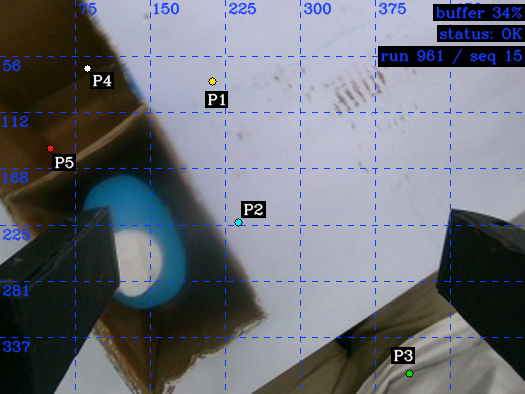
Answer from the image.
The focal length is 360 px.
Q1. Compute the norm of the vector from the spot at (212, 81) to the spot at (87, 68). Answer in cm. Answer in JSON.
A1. {"estimate_cm": 12.4}

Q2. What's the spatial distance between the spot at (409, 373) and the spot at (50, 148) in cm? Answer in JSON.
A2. {"estimate_cm": 55.5}

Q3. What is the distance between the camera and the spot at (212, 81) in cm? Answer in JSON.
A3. {"estimate_cm": 37.9}

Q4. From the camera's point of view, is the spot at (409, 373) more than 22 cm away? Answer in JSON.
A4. {"estimate": true}

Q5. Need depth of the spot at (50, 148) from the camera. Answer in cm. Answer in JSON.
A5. {"estimate_cm": 34.0}

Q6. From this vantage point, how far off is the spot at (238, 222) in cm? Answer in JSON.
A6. {"estimate_cm": 38.8}

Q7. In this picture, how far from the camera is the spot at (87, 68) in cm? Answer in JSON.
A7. {"estimate_cm": 33.7}

